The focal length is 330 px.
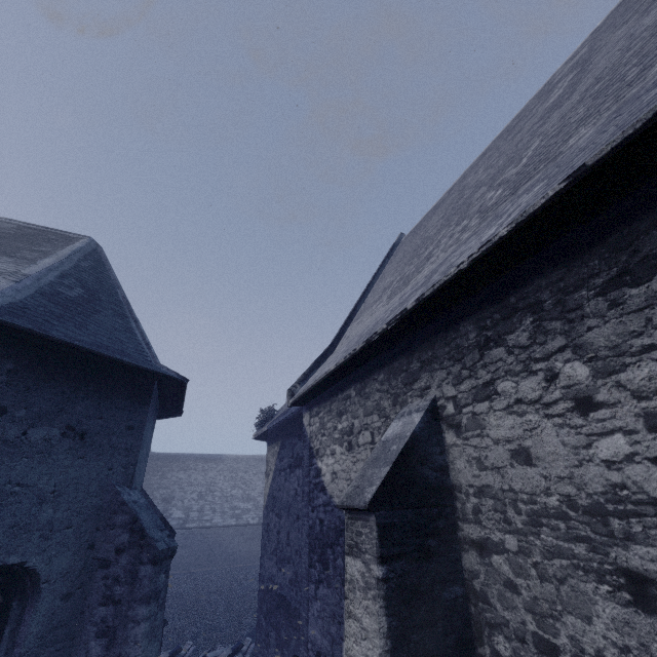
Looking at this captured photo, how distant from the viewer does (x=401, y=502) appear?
3.23 metres

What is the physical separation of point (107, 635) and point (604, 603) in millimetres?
6834

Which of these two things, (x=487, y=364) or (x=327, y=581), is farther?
(x=327, y=581)

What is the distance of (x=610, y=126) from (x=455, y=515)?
12.2 ft

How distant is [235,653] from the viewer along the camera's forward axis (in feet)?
34.3

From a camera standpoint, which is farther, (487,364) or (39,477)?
(39,477)

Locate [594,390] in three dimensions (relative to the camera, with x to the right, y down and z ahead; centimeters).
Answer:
(198, 46, 244)

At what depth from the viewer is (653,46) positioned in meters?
3.54

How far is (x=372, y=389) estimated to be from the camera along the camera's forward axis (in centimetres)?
536

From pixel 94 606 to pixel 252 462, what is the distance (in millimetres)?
32492

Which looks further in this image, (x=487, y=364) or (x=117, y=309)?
(x=117, y=309)

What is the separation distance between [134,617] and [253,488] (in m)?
29.4

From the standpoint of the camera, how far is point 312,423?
7.51 meters

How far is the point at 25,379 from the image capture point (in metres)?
5.38

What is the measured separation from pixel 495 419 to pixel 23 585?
709 centimetres

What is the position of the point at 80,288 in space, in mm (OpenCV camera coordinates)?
(-5607, -894, 7430)

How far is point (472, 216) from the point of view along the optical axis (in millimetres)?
5562

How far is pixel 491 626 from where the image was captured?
287 centimetres

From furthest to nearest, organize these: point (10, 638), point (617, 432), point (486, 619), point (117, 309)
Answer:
point (117, 309), point (10, 638), point (486, 619), point (617, 432)

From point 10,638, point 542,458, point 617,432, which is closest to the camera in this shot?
point 617,432

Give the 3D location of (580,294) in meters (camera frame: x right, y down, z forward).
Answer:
(2.03, -0.28, 2.65)

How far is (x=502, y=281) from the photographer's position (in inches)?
132

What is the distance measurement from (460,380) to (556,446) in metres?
1.16
